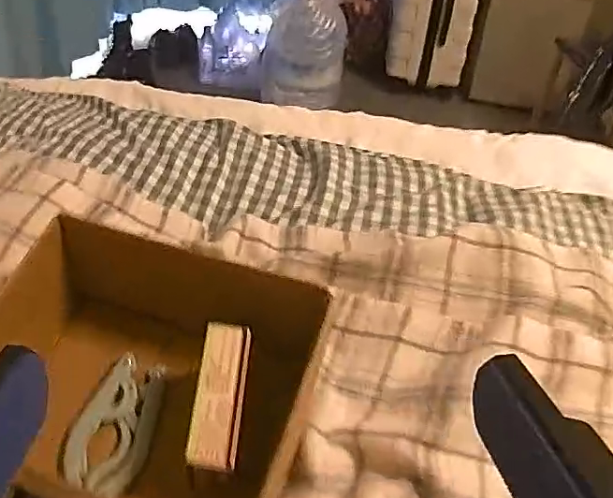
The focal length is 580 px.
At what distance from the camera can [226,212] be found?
58.8 centimetres

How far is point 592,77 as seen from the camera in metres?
1.322

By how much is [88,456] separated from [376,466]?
0.716ft

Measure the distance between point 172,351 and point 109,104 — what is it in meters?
0.371

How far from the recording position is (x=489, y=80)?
202.5cm

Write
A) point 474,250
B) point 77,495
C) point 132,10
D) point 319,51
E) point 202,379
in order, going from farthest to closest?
point 132,10 > point 319,51 > point 474,250 > point 202,379 > point 77,495

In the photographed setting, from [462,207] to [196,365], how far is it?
32.4 centimetres

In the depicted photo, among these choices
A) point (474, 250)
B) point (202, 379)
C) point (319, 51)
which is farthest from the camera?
point (319, 51)

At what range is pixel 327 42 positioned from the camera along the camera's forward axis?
1.756 meters

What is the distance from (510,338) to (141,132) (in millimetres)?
462

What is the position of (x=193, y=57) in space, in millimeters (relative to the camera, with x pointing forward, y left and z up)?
(2153, 442, 750)

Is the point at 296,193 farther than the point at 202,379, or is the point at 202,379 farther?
the point at 296,193

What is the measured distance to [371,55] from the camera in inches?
83.51

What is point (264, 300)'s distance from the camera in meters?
0.426

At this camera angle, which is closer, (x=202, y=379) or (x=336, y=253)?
(x=202, y=379)

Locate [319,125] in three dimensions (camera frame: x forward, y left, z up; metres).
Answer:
(0.803, -0.019, 0.173)

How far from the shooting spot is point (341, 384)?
18.52 inches

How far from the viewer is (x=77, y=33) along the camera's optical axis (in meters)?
1.907

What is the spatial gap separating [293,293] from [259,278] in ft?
0.087

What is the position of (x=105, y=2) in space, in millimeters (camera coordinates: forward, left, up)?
(2076, 807, 988)

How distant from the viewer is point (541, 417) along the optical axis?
0.096 metres

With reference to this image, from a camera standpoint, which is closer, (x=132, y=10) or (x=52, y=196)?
(x=52, y=196)

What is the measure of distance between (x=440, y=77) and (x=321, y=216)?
5.376 ft
